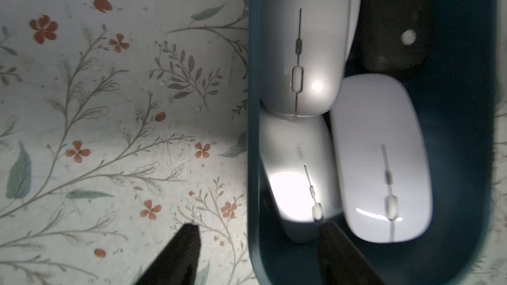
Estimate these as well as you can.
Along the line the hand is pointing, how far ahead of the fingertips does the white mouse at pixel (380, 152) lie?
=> Approx. 5.7 centimeters.
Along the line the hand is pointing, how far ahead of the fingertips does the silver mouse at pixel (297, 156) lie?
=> Approx. 6.1 centimeters.
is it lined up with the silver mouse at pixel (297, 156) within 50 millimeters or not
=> Yes.
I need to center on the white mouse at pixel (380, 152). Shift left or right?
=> Right.
